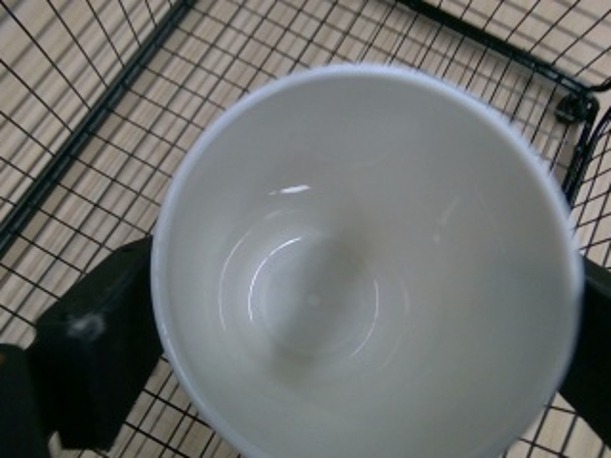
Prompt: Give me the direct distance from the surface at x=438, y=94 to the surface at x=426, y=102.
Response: 0.3 centimetres

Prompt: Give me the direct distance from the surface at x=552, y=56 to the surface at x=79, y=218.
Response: 24.6 centimetres

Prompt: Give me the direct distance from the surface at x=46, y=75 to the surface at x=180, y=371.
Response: 18.5 centimetres

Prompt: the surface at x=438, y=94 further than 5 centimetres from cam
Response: yes

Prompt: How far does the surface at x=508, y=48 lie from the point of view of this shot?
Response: 20.7 centimetres

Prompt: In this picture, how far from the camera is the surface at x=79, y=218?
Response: 17.3 centimetres

